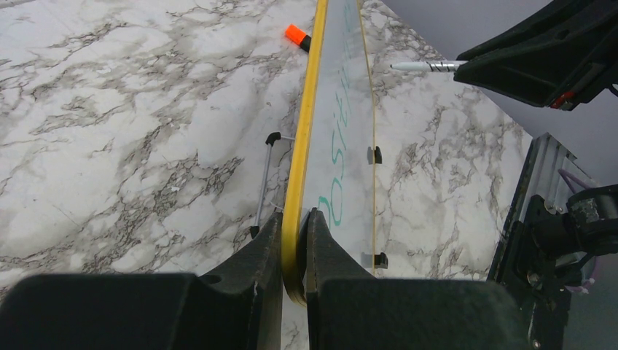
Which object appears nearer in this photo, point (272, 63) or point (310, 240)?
point (310, 240)

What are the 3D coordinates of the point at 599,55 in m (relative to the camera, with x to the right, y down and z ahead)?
(0.211, -0.090, 0.229)

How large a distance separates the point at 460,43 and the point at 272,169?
0.575 metres

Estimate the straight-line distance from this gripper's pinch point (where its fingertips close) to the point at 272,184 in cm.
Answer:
26.0

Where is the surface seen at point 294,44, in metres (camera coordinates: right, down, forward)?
(-0.031, -0.230, 0.540)

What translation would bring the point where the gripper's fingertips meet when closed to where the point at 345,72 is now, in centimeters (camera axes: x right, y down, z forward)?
(3.4, -10.5, 10.6)

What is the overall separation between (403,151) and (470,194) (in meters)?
0.143

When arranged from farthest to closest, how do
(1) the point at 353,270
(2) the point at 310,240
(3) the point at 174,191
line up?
(3) the point at 174,191 > (2) the point at 310,240 > (1) the point at 353,270

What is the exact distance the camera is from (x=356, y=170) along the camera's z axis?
28.9 centimetres

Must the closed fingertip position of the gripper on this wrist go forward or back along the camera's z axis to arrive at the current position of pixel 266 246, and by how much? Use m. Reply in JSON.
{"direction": "back", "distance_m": 0.048}

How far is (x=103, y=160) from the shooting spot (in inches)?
13.32

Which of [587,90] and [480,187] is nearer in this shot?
[587,90]

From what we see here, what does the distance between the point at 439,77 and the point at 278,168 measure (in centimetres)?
45.2

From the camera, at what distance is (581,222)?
1.487ft

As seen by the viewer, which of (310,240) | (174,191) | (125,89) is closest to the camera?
(310,240)

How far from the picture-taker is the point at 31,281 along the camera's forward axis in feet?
0.113

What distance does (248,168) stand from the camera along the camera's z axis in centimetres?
40.2

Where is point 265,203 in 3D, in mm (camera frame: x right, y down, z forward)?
(-57, 31, 390)

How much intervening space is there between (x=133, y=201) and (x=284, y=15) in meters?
0.419

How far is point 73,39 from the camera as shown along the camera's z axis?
1.275ft

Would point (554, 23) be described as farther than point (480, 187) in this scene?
No

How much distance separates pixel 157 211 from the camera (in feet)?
1.105

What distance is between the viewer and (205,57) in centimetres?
45.3

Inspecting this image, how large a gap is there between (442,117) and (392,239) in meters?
0.302

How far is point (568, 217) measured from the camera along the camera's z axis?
495mm

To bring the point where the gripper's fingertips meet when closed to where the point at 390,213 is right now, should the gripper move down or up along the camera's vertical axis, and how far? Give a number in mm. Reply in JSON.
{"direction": "down", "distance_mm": 31}

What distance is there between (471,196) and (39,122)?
0.608m
